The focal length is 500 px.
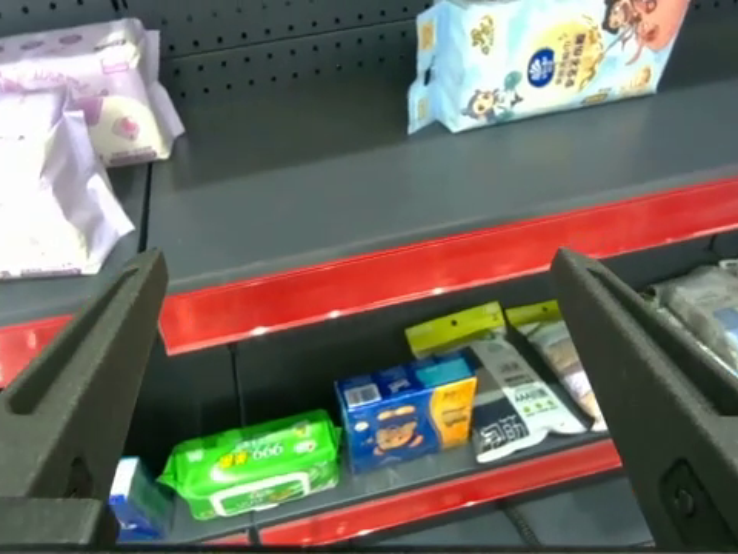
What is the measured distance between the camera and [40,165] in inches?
11.45

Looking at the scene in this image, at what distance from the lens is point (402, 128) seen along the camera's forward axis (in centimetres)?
48.0

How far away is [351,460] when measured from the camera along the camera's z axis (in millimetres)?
639

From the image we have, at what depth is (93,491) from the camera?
0.08 metres

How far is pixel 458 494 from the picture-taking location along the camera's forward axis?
66.6 centimetres

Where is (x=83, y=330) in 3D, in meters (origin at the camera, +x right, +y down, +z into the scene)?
(-0.056, 0.010, 0.094)

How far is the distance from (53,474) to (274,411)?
72.2cm

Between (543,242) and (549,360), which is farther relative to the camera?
(549,360)

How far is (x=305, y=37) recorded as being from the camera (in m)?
0.54

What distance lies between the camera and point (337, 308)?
1.172ft

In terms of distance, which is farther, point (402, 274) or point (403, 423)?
point (403, 423)

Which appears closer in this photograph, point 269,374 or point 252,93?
point 252,93

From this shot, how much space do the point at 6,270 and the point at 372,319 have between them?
1.789ft

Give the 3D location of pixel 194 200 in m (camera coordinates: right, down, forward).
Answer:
(-0.144, -0.063, 0.406)

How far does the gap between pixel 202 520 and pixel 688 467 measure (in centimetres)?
64.8

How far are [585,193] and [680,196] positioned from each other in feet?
0.23

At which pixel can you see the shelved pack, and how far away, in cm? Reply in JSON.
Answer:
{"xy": [540, 62], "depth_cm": 43.7}

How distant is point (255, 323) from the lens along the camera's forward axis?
1.136ft
